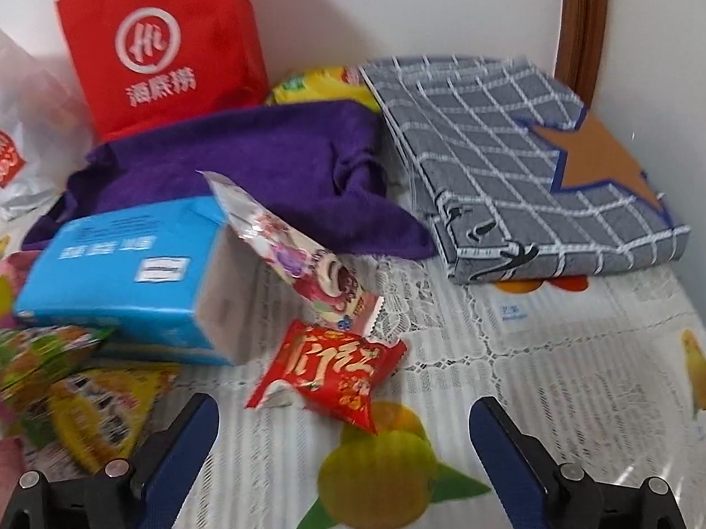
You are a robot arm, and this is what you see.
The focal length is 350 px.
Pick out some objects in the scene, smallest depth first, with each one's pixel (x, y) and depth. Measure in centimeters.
1. yellow snack packet: [100, 416], 11.9 cm
2. blue box: [174, 281], 14.3 cm
3. red candy packet: [338, 372], 14.8 cm
4. pink packet: [333, 290], 17.4 cm
5. gray plaid folded cloth: [511, 176], 23.5 cm
6. purple towel: [314, 166], 28.6 cm
7. yellow snack packet: [326, 83], 34.7 cm

